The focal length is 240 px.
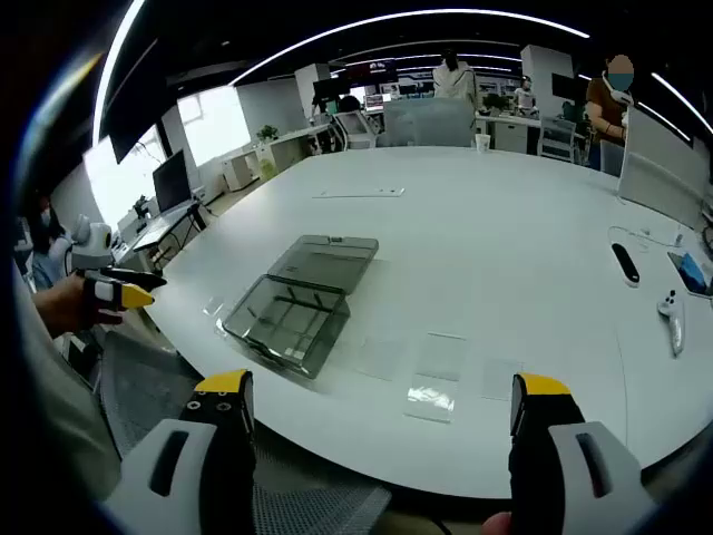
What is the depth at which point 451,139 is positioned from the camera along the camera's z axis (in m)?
1.090

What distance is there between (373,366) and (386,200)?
17.59 inches

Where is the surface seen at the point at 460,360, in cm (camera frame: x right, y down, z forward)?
(9.9, 10.4, 24.9)

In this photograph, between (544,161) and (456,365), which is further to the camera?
(544,161)

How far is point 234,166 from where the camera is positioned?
3.674 metres

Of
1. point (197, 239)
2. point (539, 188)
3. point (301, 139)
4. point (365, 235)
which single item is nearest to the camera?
point (365, 235)

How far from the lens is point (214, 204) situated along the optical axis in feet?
12.087

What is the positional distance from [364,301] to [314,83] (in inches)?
176.92

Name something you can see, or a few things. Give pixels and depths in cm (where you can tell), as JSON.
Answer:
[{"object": "mesh chair", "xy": [279, 496]}, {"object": "white table", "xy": [501, 223], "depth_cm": 43.7}, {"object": "dual guide fixture", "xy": [287, 321], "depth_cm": 33.6}, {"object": "black remote", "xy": [625, 263]}]

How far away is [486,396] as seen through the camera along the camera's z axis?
0.208 metres

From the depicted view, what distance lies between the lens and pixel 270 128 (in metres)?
3.583

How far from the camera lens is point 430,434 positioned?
19.1cm

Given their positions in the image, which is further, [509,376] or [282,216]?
[282,216]

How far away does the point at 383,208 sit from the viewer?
21.90 inches

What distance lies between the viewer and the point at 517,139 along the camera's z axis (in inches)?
82.55

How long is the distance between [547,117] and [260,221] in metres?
2.936

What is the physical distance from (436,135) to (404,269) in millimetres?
1066

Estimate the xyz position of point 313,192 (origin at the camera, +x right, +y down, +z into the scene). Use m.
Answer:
(-0.211, -0.268, 0.748)
